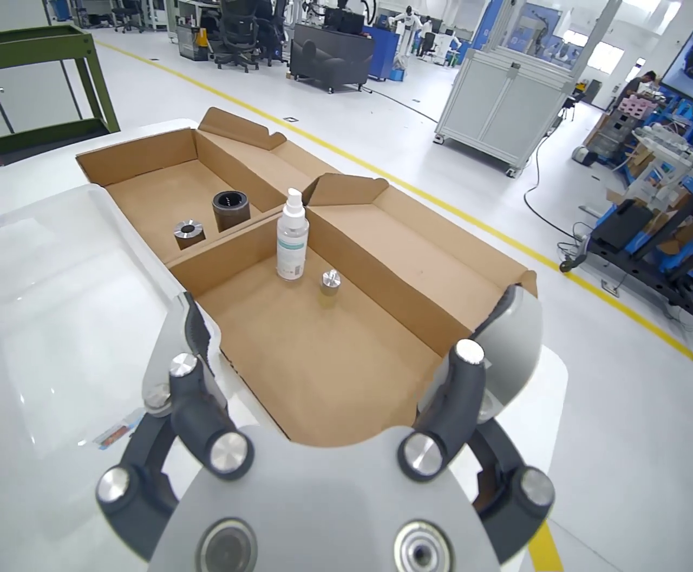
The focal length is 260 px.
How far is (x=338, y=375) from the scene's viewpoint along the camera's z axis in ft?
0.997

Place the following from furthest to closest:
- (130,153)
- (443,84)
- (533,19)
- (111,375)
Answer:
(443,84)
(533,19)
(130,153)
(111,375)

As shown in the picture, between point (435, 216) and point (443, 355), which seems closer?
point (443, 355)

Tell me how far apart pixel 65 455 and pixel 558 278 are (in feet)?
6.641

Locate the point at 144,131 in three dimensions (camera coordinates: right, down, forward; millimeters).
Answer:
(-463, -345, 608)

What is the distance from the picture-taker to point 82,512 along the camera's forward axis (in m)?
0.191

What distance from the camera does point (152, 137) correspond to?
1.547 feet

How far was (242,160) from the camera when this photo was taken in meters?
0.464

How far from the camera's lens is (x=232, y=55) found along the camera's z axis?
3464 mm

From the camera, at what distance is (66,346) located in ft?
0.918

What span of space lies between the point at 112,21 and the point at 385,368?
714.7 cm

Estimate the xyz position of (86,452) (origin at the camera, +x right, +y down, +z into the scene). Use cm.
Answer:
(-23.2, 16.8, 22.2)

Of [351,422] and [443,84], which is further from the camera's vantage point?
[443,84]

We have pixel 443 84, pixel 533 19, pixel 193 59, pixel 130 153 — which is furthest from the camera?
pixel 443 84

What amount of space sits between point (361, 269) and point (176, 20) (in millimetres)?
5387

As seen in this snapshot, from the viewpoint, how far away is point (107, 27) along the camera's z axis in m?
4.282

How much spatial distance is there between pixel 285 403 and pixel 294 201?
221 mm

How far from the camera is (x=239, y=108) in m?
2.419

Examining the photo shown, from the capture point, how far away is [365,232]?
0.401 metres

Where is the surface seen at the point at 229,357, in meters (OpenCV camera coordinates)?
(-0.123, 0.097, 0.298)

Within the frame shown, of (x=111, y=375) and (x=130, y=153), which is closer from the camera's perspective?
(x=111, y=375)

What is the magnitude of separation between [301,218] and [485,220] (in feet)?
6.023

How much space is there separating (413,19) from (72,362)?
5.214m
